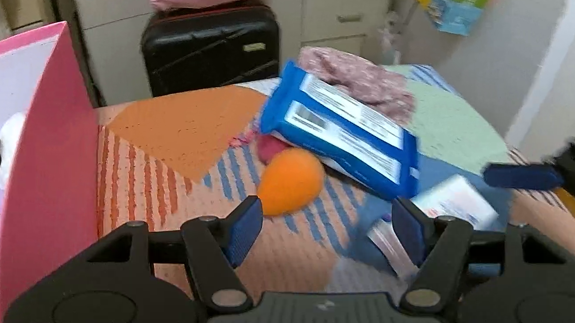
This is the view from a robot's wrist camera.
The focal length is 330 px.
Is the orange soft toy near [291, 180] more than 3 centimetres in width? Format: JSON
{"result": true}
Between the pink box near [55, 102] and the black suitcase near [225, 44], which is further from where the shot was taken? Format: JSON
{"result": "black suitcase"}
